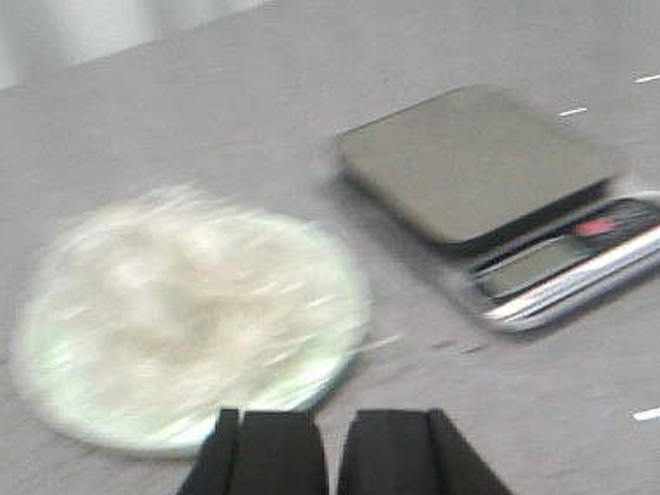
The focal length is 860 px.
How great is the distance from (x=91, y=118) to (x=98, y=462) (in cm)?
35.7

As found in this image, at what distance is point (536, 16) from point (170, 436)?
0.535 m

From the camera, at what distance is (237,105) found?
68.6 cm

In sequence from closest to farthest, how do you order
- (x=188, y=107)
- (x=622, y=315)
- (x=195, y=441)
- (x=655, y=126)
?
1. (x=195, y=441)
2. (x=622, y=315)
3. (x=655, y=126)
4. (x=188, y=107)

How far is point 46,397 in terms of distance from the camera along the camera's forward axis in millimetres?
422

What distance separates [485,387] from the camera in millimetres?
424

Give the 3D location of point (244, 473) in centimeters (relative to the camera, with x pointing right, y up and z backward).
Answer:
(-1.0, -2.6, -9.8)

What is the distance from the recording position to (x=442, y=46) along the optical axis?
0.737 metres

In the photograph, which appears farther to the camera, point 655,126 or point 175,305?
point 655,126

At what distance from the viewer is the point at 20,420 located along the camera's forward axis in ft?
1.433

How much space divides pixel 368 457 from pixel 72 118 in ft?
2.100

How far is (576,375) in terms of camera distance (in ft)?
1.394

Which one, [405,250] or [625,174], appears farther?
[625,174]

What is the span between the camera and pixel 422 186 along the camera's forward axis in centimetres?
50.3

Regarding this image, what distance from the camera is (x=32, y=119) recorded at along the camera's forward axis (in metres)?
0.698

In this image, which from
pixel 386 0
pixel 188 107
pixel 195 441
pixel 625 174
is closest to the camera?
pixel 195 441

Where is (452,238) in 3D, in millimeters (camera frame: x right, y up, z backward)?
(66, 5, -463)

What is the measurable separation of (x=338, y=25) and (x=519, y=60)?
17.9cm

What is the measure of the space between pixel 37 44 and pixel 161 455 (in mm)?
490

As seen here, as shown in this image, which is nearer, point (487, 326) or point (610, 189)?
point (487, 326)

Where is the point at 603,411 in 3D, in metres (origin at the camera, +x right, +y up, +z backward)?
(0.130, -0.078, -0.406)

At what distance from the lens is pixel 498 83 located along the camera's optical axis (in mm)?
674

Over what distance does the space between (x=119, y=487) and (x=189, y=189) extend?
0.246 m
